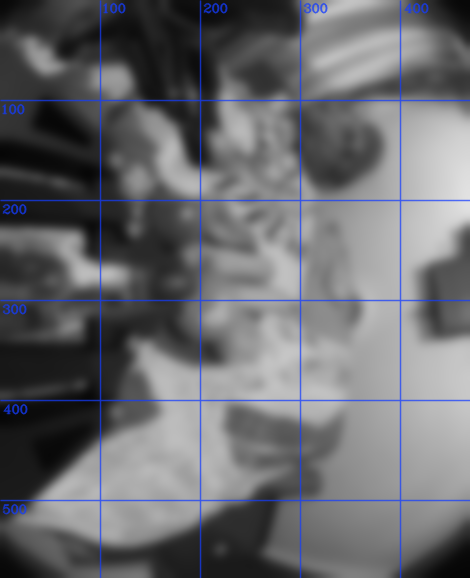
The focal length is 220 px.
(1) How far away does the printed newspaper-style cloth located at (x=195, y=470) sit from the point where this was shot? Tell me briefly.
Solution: It's about 19.8 centimeters away.
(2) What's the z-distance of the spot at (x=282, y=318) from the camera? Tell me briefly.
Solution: I'd estimate 37.9 centimeters.
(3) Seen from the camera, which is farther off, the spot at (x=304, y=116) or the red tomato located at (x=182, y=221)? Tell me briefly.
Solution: The spot at (x=304, y=116) lies farther out.
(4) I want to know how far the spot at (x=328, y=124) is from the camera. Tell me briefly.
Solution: The camera is 105.9 centimeters from the spot at (x=328, y=124).
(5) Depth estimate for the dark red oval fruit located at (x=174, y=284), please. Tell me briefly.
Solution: It's roughly 11.0 centimeters from the lens.
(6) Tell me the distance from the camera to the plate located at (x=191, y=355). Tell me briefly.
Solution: Depth: 22.5 centimeters.
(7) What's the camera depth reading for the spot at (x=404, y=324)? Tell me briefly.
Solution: The camera is 92.7 centimeters from the spot at (x=404, y=324).
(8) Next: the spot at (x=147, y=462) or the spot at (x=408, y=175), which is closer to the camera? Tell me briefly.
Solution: The spot at (x=147, y=462), by the look of it.
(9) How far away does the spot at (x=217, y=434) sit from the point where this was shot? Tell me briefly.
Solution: The spot at (x=217, y=434) sits about 23.4 centimeters away.
